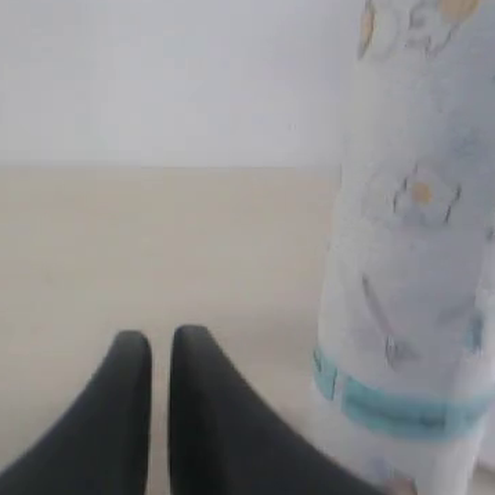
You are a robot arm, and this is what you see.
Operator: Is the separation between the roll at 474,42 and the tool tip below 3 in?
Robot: Nope
